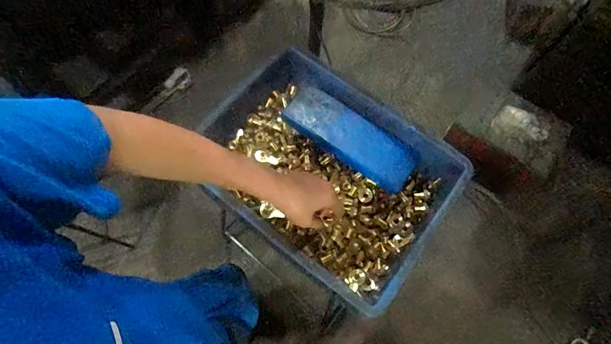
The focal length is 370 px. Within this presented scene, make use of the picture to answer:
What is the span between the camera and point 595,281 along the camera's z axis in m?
1.175

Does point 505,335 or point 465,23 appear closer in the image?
point 505,335

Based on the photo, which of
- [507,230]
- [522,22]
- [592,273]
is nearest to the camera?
[592,273]

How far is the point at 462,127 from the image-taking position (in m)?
1.404

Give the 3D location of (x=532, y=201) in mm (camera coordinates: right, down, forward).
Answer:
(821, 106, 1328)

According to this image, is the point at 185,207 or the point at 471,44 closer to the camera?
the point at 185,207

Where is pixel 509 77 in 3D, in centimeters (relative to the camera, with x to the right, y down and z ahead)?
(93.7, -43.3, 169.0)

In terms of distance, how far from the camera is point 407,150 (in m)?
0.659

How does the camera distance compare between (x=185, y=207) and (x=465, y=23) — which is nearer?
(x=185, y=207)

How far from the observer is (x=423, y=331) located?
1328 mm

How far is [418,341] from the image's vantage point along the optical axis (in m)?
1.317

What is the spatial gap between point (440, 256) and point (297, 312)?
58.9 cm

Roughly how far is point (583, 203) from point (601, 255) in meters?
0.170

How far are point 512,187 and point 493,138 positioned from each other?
0.637ft

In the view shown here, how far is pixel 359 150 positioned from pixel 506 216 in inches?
38.42

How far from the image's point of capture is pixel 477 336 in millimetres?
1248

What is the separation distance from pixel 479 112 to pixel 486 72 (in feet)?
1.488

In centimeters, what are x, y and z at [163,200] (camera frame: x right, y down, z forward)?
(-51.2, 10.4, 132.9)

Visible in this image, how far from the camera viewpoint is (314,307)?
126.0 centimetres

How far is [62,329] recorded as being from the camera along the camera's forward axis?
221 millimetres

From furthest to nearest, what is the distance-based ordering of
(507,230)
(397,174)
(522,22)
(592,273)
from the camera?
(522,22) → (507,230) → (592,273) → (397,174)

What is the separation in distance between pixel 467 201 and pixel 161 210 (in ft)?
3.764

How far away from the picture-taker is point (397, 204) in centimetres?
67.2
